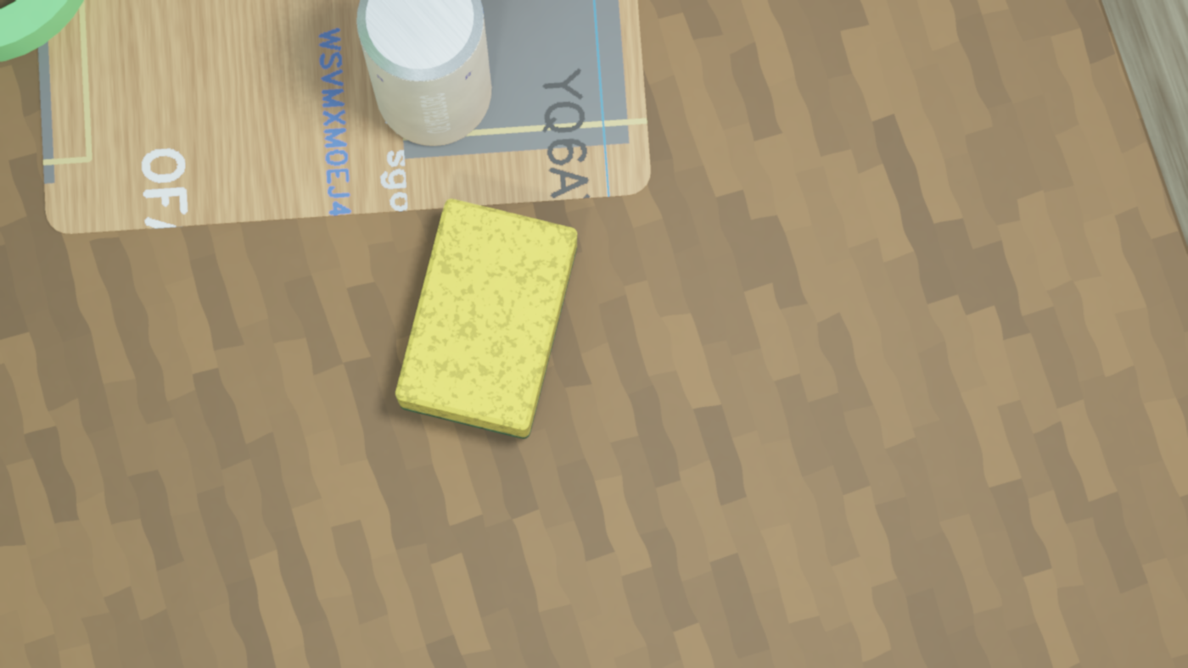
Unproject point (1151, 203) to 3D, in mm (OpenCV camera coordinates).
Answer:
(255, -60, 1449)

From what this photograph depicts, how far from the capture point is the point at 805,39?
1.46m

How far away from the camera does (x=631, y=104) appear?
1.45m

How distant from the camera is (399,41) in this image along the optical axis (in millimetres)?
1321

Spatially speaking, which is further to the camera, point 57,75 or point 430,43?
point 57,75

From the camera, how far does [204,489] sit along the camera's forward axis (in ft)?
4.68

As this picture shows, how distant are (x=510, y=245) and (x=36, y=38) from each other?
240 mm

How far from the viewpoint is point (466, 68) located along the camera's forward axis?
4.377 feet

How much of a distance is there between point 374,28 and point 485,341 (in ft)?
0.52

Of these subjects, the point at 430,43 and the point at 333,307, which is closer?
the point at 430,43

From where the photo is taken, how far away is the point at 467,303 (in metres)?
1.40

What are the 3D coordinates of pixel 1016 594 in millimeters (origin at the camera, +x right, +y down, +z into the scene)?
(189, 117, 1421)

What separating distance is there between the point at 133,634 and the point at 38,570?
52 millimetres

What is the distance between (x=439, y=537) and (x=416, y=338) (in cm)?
9.2

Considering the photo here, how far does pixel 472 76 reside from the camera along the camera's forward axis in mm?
1357

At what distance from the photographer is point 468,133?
4.746 ft
